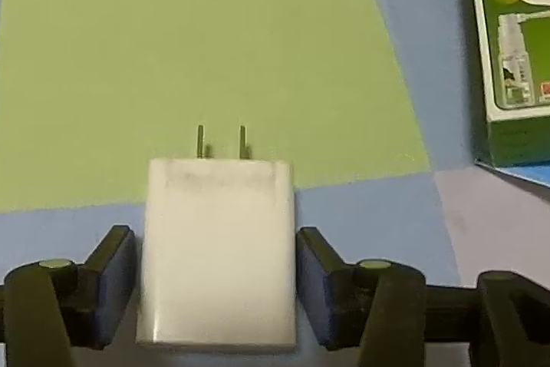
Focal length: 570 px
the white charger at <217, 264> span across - 1.5 in
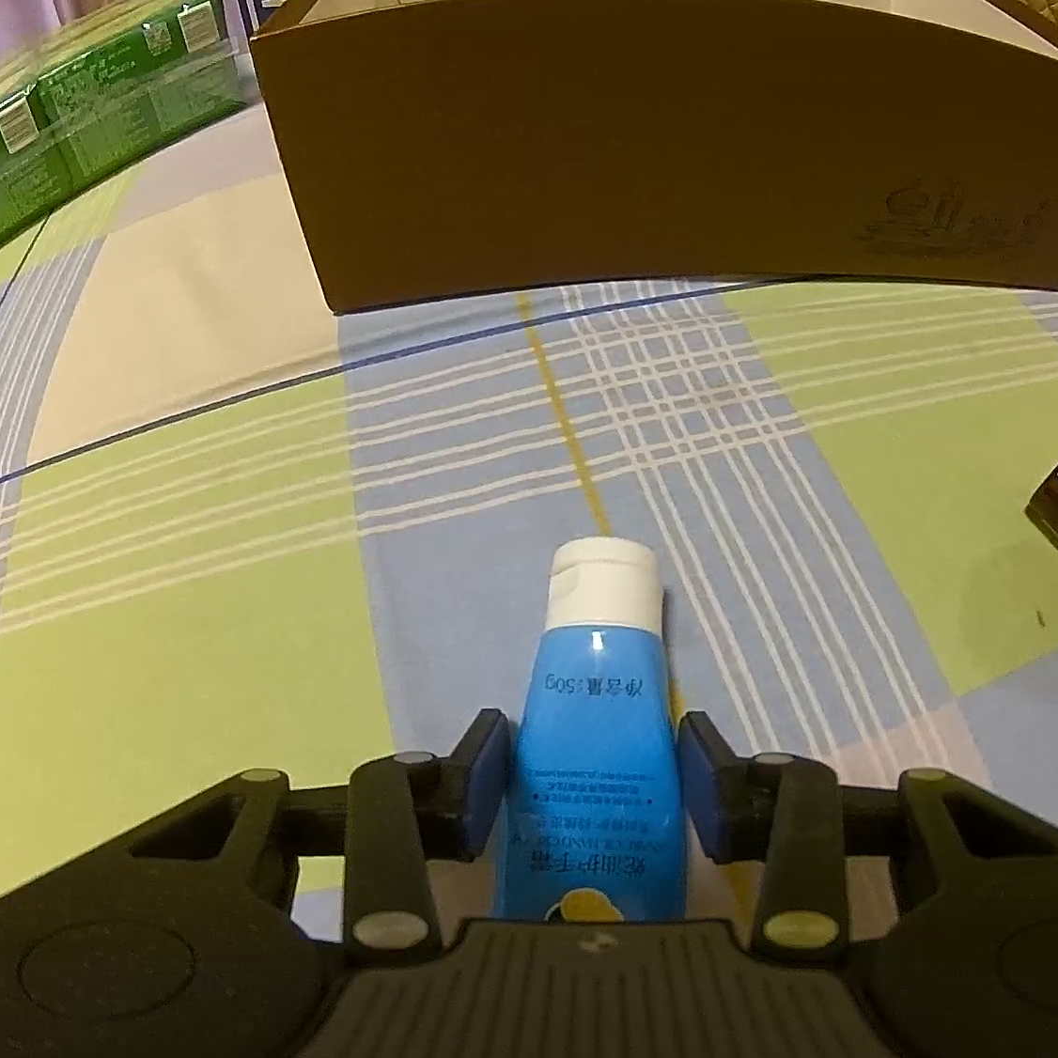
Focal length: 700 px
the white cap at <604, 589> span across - 1.0 in
